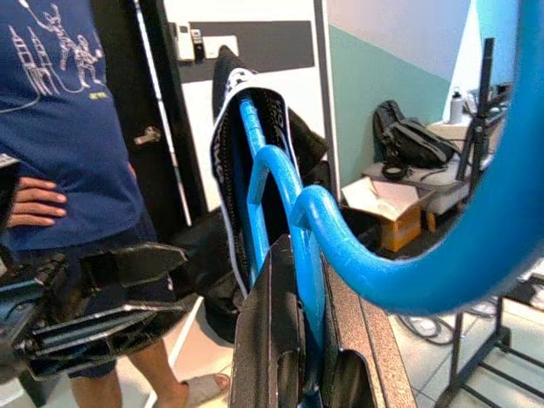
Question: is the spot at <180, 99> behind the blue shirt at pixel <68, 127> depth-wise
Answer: yes

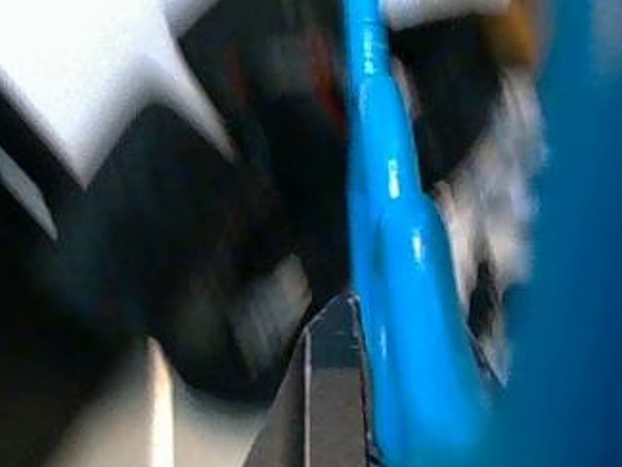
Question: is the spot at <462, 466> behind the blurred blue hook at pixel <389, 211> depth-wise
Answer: no

